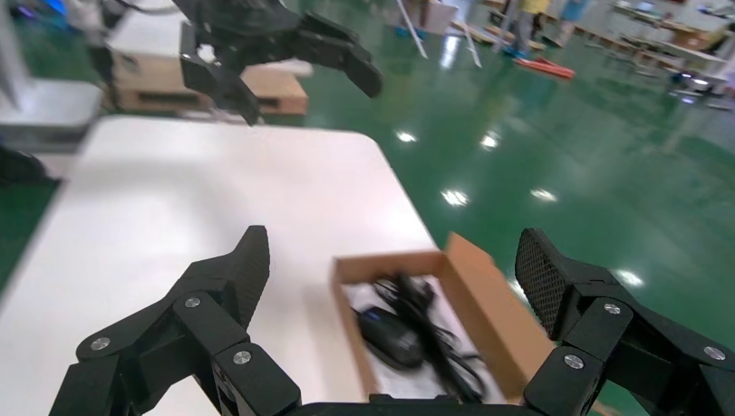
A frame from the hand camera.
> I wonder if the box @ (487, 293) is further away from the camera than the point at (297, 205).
no
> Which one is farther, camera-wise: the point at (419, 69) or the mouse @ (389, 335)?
the point at (419, 69)
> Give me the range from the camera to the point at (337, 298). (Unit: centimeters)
53.3 cm
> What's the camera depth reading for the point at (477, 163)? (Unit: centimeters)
256.8 cm
